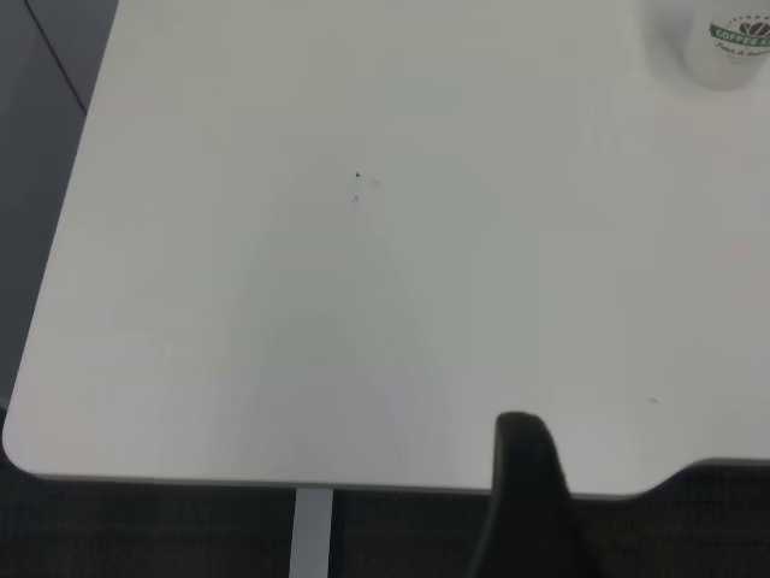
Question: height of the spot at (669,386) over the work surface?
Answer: 0.0 centimeters

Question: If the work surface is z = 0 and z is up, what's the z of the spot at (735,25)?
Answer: 6.8 centimeters

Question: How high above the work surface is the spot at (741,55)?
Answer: 4.3 centimeters

